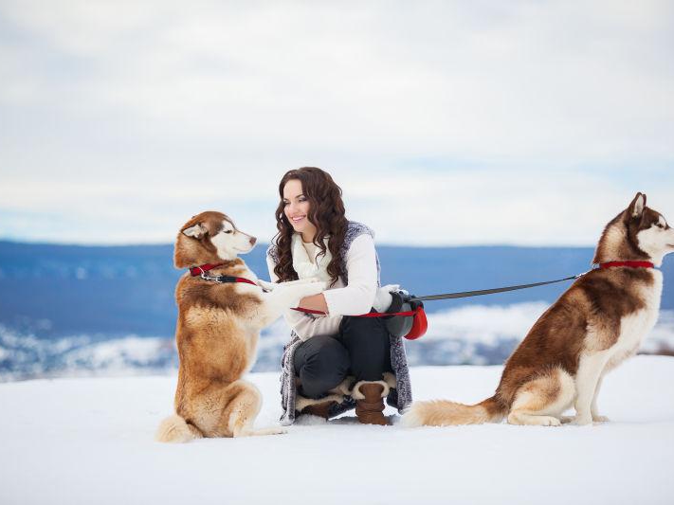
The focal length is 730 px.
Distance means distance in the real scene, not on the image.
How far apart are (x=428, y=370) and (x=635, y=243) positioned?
2746 mm

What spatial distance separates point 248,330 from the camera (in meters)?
3.42

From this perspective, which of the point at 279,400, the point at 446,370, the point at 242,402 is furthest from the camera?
the point at 446,370

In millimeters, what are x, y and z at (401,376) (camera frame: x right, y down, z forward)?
(332, 640, 3754)

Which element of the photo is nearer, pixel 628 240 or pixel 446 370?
pixel 628 240

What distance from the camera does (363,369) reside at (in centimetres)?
369

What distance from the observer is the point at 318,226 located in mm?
3692

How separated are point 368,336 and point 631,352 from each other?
1.30 meters

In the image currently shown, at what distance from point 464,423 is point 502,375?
30 cm

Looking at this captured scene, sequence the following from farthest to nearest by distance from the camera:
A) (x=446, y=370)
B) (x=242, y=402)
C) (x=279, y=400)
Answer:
1. (x=446, y=370)
2. (x=279, y=400)
3. (x=242, y=402)

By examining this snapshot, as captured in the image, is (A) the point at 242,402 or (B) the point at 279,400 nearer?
(A) the point at 242,402

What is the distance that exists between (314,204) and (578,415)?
5.39 ft

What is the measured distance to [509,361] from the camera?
11.7ft

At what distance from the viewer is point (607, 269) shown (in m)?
3.57

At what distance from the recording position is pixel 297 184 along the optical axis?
370cm

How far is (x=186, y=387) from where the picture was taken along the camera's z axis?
10.8 ft

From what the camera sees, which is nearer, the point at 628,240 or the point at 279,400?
the point at 628,240

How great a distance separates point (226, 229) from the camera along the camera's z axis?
11.4ft

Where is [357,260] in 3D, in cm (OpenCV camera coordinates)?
(10, 4, 363)

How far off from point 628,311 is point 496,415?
2.63 feet

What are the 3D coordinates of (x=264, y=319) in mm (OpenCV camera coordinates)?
(-340, 313, 3405)

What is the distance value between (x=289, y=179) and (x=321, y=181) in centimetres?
17

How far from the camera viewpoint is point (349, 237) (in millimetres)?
3707
